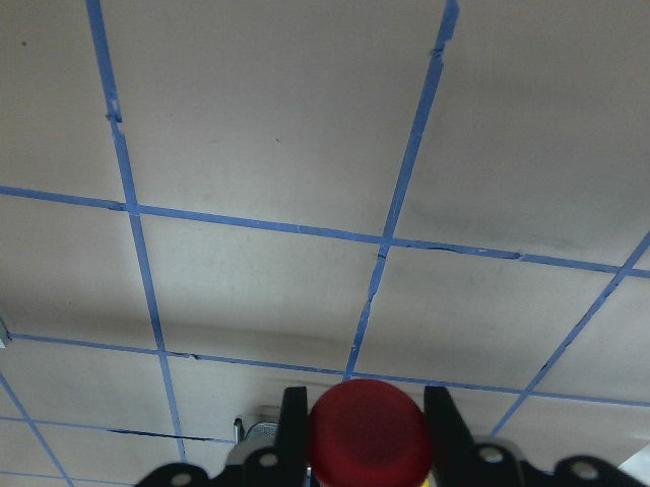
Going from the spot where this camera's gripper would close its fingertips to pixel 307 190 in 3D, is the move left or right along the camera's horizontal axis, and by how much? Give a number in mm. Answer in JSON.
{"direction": "left", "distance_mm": 31}

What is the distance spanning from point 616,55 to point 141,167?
14.74 inches

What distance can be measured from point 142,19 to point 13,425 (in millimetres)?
730

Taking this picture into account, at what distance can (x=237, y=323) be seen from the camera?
54.9 cm

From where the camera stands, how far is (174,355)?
0.601 metres

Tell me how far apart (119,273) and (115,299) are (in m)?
0.048

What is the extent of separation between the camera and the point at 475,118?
14.20 inches

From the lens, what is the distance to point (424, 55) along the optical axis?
0.330 metres

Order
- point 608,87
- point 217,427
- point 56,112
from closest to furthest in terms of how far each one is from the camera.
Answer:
point 608,87, point 56,112, point 217,427

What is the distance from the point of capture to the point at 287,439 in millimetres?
123

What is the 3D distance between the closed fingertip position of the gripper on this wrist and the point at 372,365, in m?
0.448

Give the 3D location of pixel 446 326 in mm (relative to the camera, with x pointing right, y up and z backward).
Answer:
(134, -92, -535)

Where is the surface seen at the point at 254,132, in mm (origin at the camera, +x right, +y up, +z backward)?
(-59, 91, -378)

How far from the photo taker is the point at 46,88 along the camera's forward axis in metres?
0.359

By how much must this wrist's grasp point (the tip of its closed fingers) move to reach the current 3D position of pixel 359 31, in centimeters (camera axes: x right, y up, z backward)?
(0.9, 20.3, -16.1)

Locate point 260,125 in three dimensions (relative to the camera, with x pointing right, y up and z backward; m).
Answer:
(-0.053, 0.095, -0.373)

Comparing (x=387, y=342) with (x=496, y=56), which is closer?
(x=496, y=56)

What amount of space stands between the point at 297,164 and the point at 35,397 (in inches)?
22.81

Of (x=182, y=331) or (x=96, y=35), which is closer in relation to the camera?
(x=96, y=35)

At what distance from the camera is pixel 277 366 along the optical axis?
0.607m

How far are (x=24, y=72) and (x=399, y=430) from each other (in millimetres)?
375

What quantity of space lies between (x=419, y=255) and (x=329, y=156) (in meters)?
0.141

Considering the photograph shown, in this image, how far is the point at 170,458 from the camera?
2.673ft

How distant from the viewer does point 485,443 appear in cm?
11.6

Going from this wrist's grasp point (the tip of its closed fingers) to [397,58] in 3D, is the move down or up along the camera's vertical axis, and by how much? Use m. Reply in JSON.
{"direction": "up", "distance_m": 0.190}

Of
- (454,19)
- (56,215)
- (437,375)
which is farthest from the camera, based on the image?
(437,375)

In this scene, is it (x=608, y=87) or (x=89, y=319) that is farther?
(x=89, y=319)
